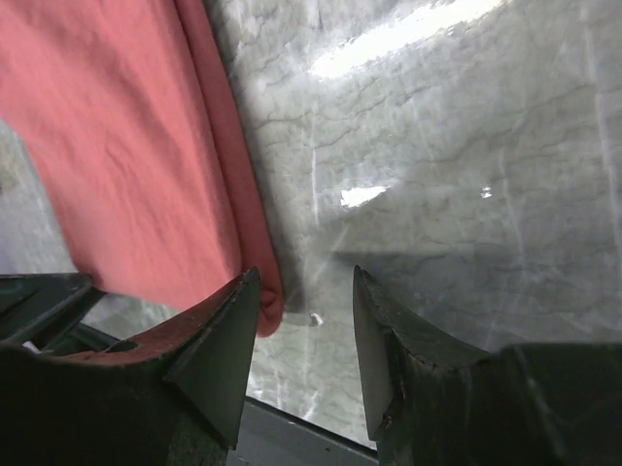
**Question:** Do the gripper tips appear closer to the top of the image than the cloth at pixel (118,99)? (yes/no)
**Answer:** No.

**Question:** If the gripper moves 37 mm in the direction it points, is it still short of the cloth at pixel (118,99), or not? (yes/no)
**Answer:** yes

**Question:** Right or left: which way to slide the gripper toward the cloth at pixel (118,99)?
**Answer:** I'm going with left.

